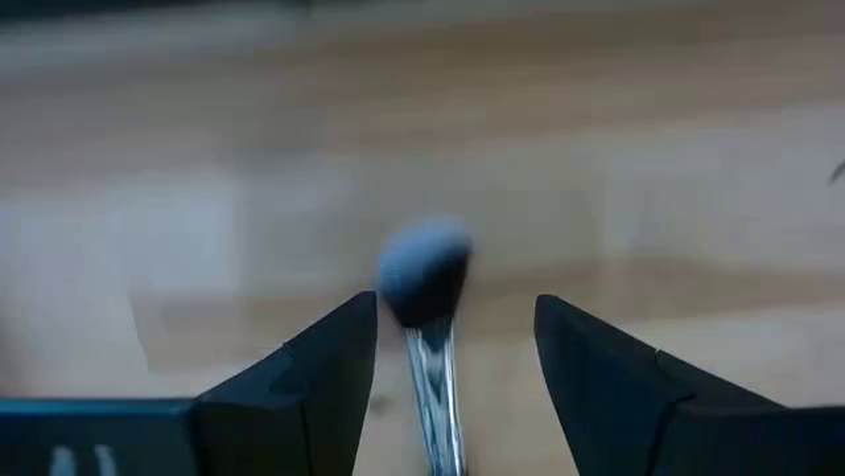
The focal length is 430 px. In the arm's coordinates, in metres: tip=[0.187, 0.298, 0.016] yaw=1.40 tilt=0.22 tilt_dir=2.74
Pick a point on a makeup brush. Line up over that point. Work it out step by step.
Makeup brush: pixel (425, 286)
Spot straight below the gripper: (460, 305)
Gap right in the picture ≈ -0.010 m
Gap up in the picture ≈ 0.006 m
Picture right, in the arm's axes = (cos(yaw), sin(yaw)) = (cos(1.40), sin(1.40)) = (0.170, 0.985)
Picture up, in the arm's axes = (-sin(yaw), cos(yaw)) = (-0.985, 0.170)
Move = gap right × picture right + gap up × picture up = -0.010 × (0.170, 0.985) + 0.006 × (-0.985, 0.170) = (-0.008, -0.009) m
Target = tip + move = (0.187, 0.298) + (-0.008, -0.009) = (0.179, 0.289) m
Distance to move = √((-0.008)² + (-0.009)²) = 0.012 m
Lined up before the move (within 0.02 m)? 0.012 < 0.02, so yes
